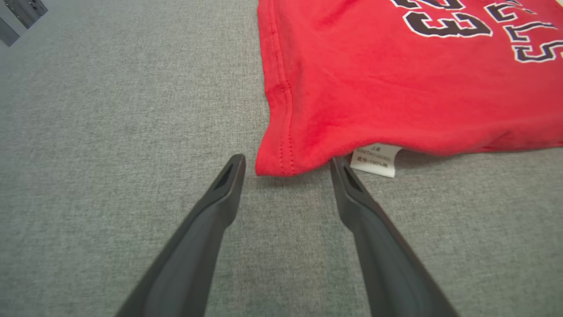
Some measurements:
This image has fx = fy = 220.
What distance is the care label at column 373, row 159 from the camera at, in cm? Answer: It's roughly 12.2cm from the lens.
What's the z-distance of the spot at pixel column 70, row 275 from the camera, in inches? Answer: Approximately 3.8in.
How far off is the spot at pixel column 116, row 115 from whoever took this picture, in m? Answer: Estimated at 0.138m.
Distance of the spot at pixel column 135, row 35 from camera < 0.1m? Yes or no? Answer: no
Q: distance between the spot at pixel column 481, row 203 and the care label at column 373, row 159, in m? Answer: My estimate is 0.063m.
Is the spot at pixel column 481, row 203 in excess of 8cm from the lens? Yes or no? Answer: yes
